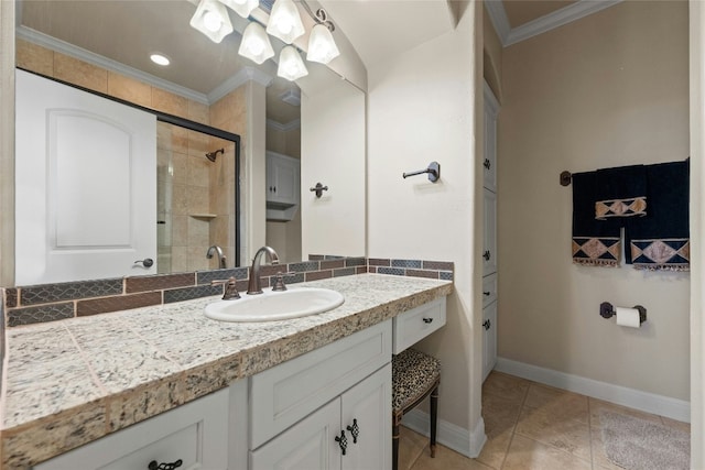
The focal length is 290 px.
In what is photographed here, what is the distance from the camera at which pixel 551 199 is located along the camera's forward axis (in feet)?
6.66

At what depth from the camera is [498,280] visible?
2.23 m

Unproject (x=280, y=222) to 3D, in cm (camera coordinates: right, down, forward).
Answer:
(-35, -6, 138)

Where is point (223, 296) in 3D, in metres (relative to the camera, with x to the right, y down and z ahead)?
(-0.46, 0.22, 1.02)

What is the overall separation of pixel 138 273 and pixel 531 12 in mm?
2749

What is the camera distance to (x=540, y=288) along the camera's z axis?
6.79 ft

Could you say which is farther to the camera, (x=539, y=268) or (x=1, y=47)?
(x=539, y=268)

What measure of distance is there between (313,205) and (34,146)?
101 cm

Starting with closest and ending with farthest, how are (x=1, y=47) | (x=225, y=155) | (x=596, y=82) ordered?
(x=1, y=47)
(x=225, y=155)
(x=596, y=82)

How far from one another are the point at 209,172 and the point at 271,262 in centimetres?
42

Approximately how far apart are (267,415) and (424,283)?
90 cm

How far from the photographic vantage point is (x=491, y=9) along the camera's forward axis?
1925 mm

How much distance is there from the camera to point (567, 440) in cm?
146

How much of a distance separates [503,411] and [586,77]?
2.22 m

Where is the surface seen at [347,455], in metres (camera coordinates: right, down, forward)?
(-0.01, 0.64, 0.83)

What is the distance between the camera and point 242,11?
3.71 feet

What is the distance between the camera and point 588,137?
1.90m

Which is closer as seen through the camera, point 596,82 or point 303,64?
point 303,64

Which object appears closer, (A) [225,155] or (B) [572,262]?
(A) [225,155]

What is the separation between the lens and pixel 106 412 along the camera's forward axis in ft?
1.32

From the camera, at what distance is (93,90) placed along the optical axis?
0.85 metres

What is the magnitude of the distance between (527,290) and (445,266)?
1125mm

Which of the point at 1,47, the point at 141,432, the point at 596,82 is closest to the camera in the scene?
the point at 141,432
